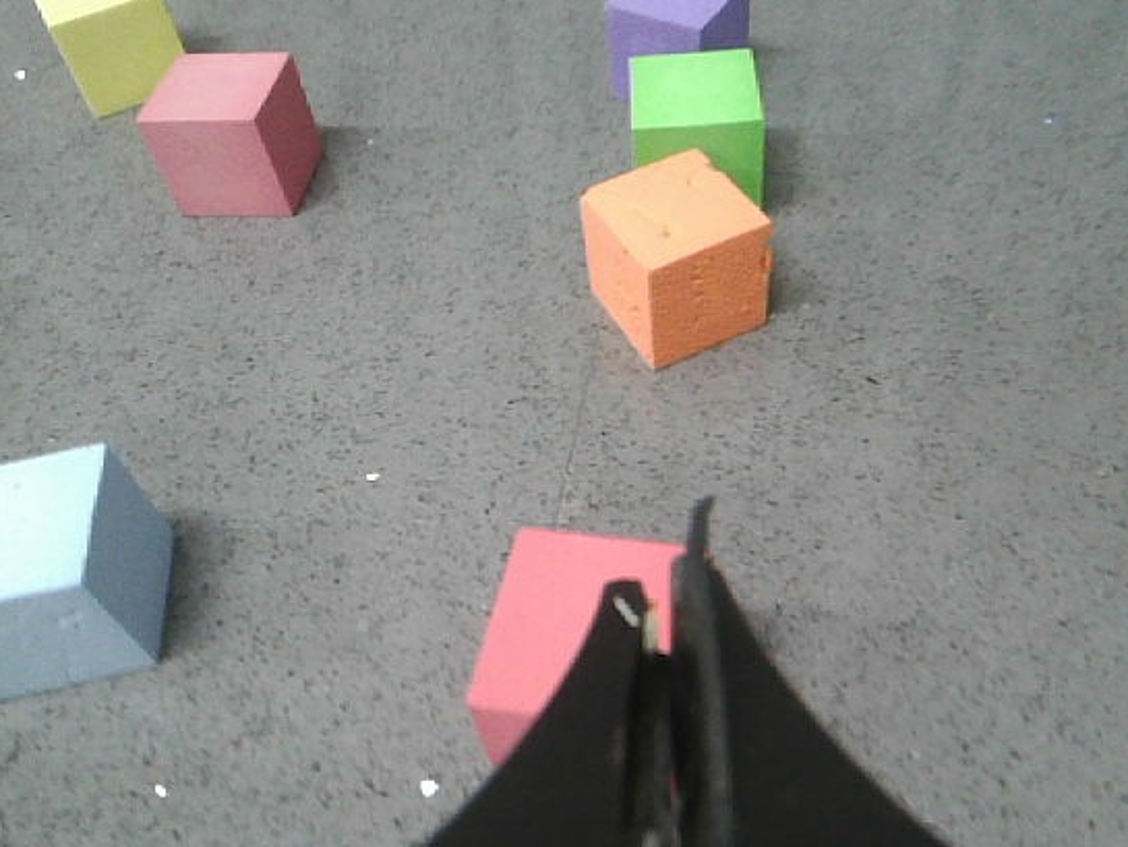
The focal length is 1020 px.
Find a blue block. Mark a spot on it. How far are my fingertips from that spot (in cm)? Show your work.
Where the fingertips would meet: pixel (673, 655), depth ≈ 11.7 cm
Blue block: pixel (65, 564), depth ≈ 32.9 cm
Ahead = object depth − fingertip depth = 32.9 − 11.7 = 21.2 cm
Right of the fingertips ≈ -18.9 cm
Down from the fingertips ≈ 2.8 cm
Distance = √(ahead² + right² + down²) = √(21.2² + (-18.9)² + 2.8²) = 28.5 cm
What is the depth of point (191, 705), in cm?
35.8
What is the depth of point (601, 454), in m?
0.420
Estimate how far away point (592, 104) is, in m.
0.589
